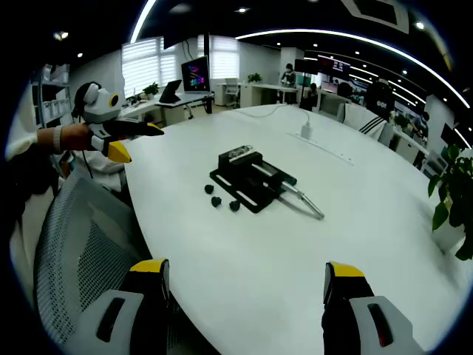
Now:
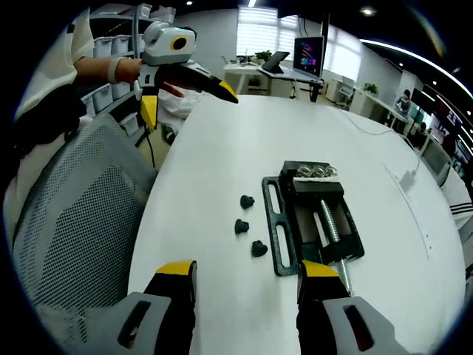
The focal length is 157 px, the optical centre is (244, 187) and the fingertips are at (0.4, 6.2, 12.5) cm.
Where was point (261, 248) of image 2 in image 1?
[235, 203]
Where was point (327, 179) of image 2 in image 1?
[248, 152]
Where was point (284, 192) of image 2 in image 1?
[228, 171]
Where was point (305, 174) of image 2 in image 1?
[235, 155]
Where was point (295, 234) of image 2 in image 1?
[248, 186]
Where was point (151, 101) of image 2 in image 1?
[119, 144]
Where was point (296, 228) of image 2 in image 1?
[247, 183]
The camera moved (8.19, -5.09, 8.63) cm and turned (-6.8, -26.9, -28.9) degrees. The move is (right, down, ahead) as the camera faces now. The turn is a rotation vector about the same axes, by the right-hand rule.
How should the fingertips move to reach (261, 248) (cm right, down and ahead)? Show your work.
In image 1: (235, 203)
Lens distortion: too large to triangulate
Depth by eye ≈ 16.5 cm
Right of the camera ≈ 1.9 cm
Down from the camera ≈ 6.8 cm
From the fingertips = (right, down, depth) - fingertips = (1.9, 6.8, 16.5) - (0.4, 6.2, 12.5) = (1.5, 0.6, 4.0) cm
Is that point where the fingertips would close? no
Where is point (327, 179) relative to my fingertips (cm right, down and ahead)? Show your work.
In image 1: (248, 152)
Lens distortion: too large to triangulate
Depth by eye ≈ 19.2 cm
Right of the camera ≈ 11.3 cm
Down from the camera ≈ -1.1 cm
From the fingertips = (right, down, depth) - fingertips = (11.3, -1.1, 19.2) - (0.4, 6.2, 12.5) = (10.9, -7.3, 6.7) cm
Is that point where the fingertips would close? no
